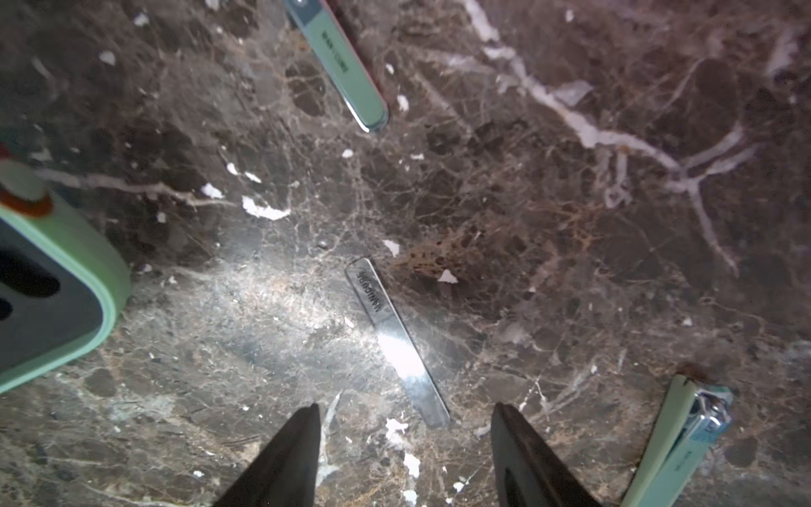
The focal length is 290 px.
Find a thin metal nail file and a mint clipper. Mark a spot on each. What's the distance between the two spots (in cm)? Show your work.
Thin metal nail file: pixel (396, 342), depth ~ 13.7 cm
Mint clipper: pixel (348, 71), depth ~ 10.6 cm
Difference across the image ~ 10.4 cm
Depth difference = 13.7 - 10.6 = 3.1 cm
Distance = sqrt(difference across the image**2 + depth difference**2) = sqrt(10.4**2 + 3.1**2) = 10.9 cm
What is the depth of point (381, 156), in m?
0.119
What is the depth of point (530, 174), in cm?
11.9
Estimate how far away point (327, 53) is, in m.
0.103
